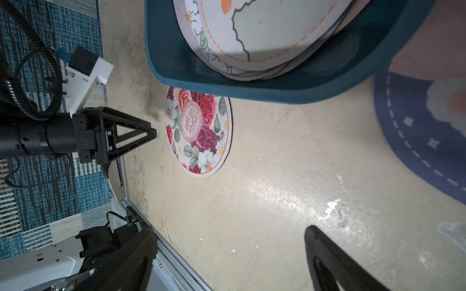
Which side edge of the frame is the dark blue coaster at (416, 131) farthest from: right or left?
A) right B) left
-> B
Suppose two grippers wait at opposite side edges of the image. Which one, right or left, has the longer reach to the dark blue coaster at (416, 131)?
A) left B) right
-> A
